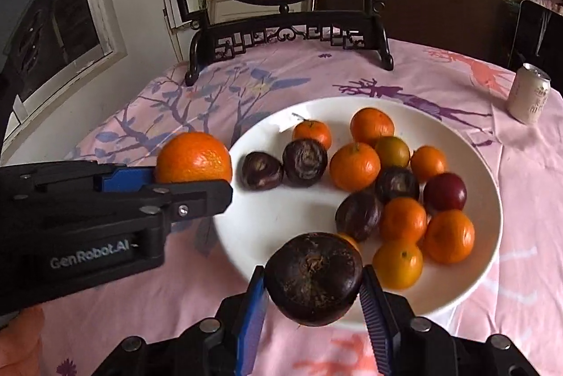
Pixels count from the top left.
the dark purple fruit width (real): 41 mm
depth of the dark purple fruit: 107 mm
